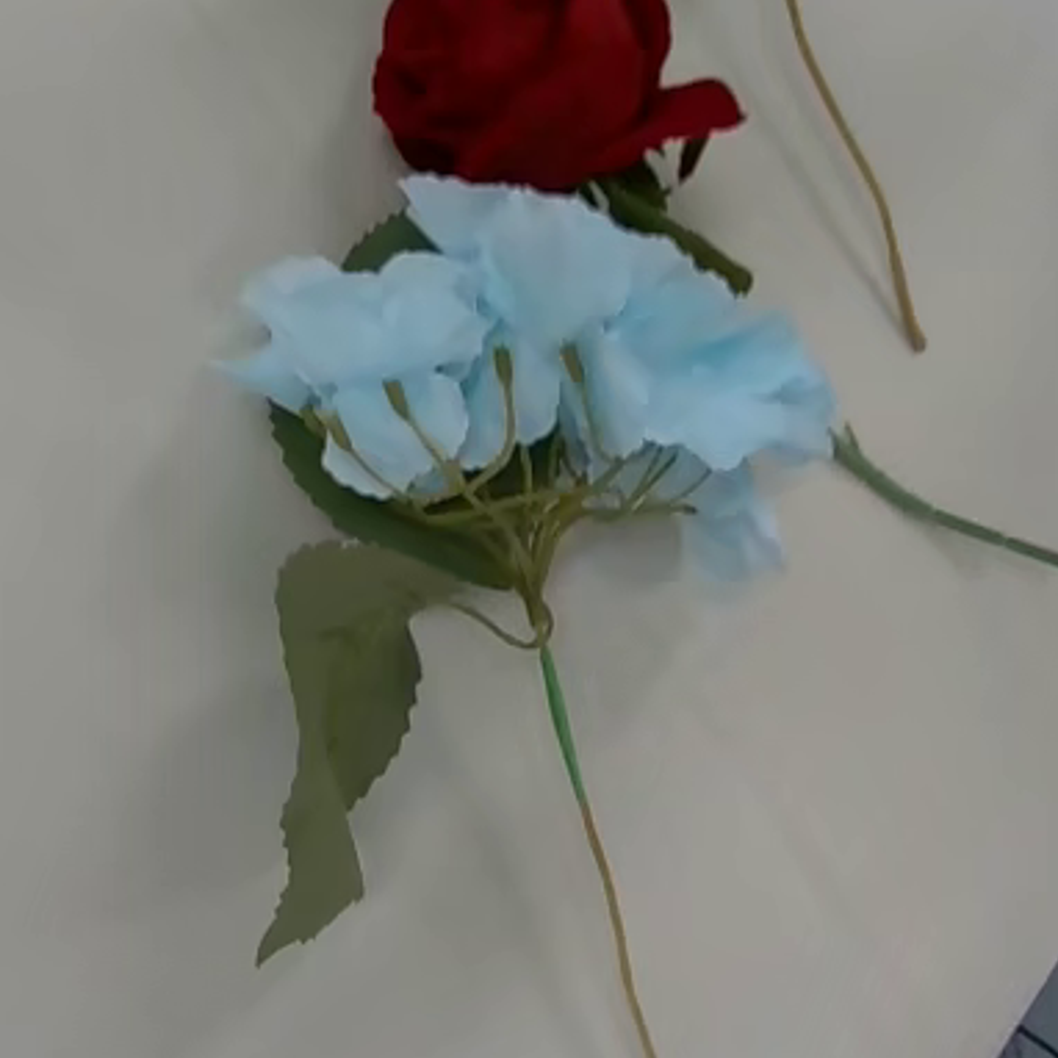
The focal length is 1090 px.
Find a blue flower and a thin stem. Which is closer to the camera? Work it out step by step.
Blue flower: pixel (386, 375), depth: about 24.2 cm
Thin stem: pixel (547, 666), depth: about 29.9 cm
Compare the depths: 24.2 < 29.9
Answer: blue flower
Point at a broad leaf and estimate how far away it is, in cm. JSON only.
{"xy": [353, 671], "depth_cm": 28.0}
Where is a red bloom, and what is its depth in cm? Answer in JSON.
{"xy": [530, 48], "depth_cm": 25.8}
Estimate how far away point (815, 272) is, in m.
0.381
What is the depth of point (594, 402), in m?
0.245
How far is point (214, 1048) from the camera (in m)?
0.278
